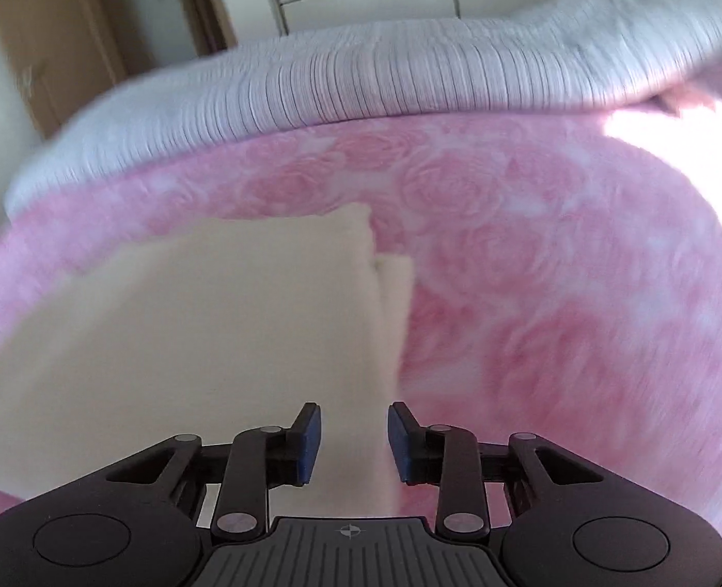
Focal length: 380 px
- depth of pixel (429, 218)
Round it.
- 34 centimetres.
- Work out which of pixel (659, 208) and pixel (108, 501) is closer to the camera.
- Pixel (108, 501).
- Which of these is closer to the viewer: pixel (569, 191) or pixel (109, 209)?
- Pixel (569, 191).
